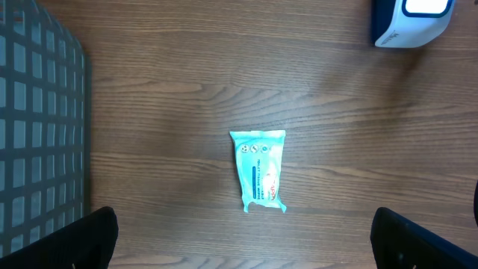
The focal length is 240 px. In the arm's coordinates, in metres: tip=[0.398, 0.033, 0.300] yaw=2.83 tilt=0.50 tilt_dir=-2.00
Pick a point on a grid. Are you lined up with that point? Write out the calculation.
Grid: pixel (42, 56)
Going straight down, the gripper lands at: (227, 162)
Error right in the image ≈ -0.204 m
Error up in the image ≈ 0.124 m
Image right, in the arm's axes = (cos(yaw), sin(yaw)) = (cos(2.83), sin(2.83)) = (-0.952, 0.307)
Image up, in the arm's axes = (-sin(yaw), cos(yaw)) = (-0.307, -0.952)
Move = error right × image right + error up × image up = -0.204 × (-0.952, 0.307) + 0.124 × (-0.307, -0.952) = (0.156, -0.181) m
Target = tip + move = (0.398, 0.033) + (0.156, -0.181) = (0.554, -0.148) m
Distance to move = √(0.156² + (-0.181)²) = 0.239 m
Lined up (within 0.02 m)? 0.239 ≥ 0.02, so no
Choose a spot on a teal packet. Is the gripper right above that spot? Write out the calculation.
Teal packet: pixel (258, 144)
Going straight down, the gripper lands at: (227, 162)
Error right in the image ≈ 0.047 m
Error up in the image ≈ 0.031 m
Image right, in the arm's axes = (cos(yaw), sin(yaw)) = (cos(2.83), sin(2.83)) = (-0.952, 0.307)
Image up, in the arm's axes = (-sin(yaw), cos(yaw)) = (-0.307, -0.952)
Move = error right × image right + error up × image up = 0.047 × (-0.952, 0.307) + 0.031 × (-0.307, -0.952) = (-0.054, -0.015) m
Target = tip + move = (0.398, 0.033) + (-0.054, -0.015) = (0.344, 0.018) m
Distance to move = √((-0.054)² + (-0.015)²) = 0.056 m
Lined up (within 0.02 m)? 0.056 ≥ 0.02, so no
